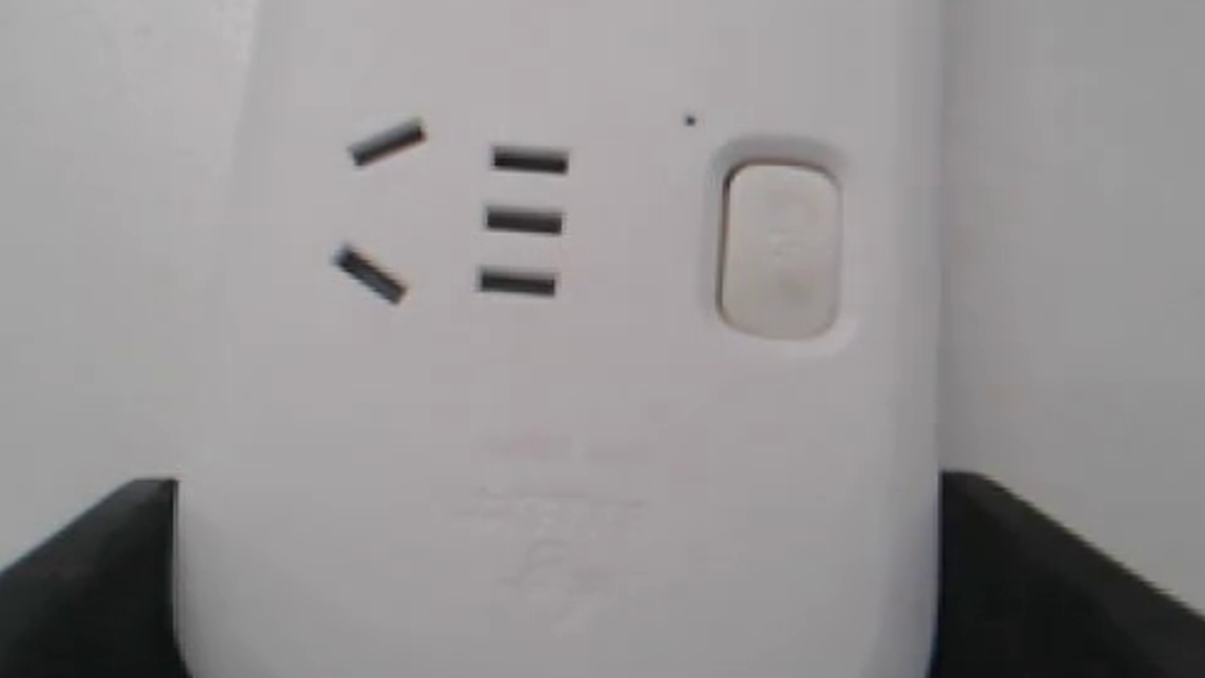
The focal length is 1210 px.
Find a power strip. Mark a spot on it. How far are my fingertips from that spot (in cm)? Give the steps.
Where the fingertips would meet: at (561, 613), depth ≈ 12.0 cm
Power strip: at (562, 473), depth ≈ 11.0 cm
Forward = object depth − fingertip depth = 11.0 − 12.0 = -1.0 cm
Right of the fingertips ≈ 0.0 cm
Down from the fingertips ≈ -1.5 cm
Straight-line distance = √(forward² + right² + down²) = √((-1.0)² + 0.0² + (-1.5)²) = 1.8 cm
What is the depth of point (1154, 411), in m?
0.143
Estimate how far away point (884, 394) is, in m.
0.114
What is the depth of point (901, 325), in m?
0.116
